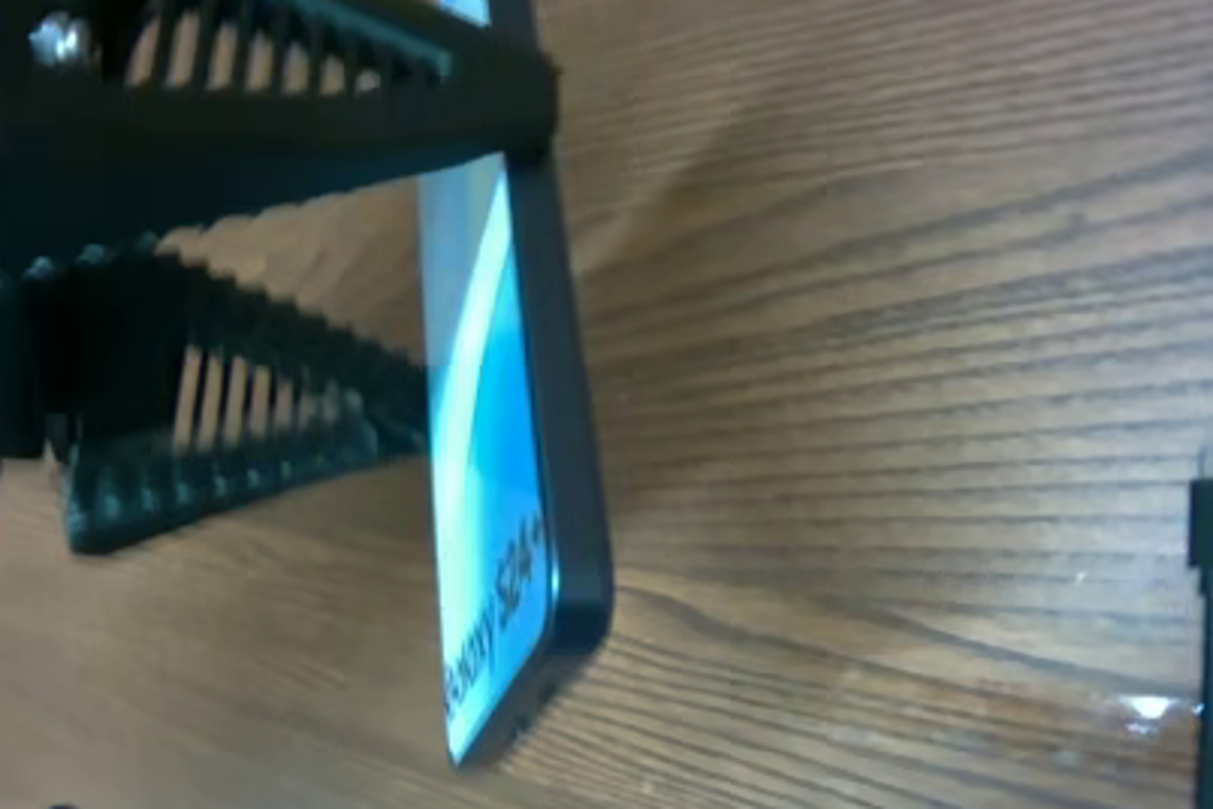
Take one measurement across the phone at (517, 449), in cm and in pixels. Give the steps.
True size ≈ 8.2 cm
Edge pixels: (501, 157), (533, 721)
Size in the image = √((533 − 501)² + (721 − 157)²) = 565 px
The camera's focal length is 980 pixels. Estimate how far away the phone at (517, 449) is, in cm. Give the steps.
Distance = focal length × true size ÷ size in the image = 980 × 8.2 ÷ 565 = 14.2 cm
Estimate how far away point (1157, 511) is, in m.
0.222
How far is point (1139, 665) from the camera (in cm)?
22.1
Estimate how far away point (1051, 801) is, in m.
0.229
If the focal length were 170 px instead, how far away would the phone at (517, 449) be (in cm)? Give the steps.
Distance = focal length × true size ÷ size in the image = 170 × 8.2 ÷ 565 = 2.5 cm
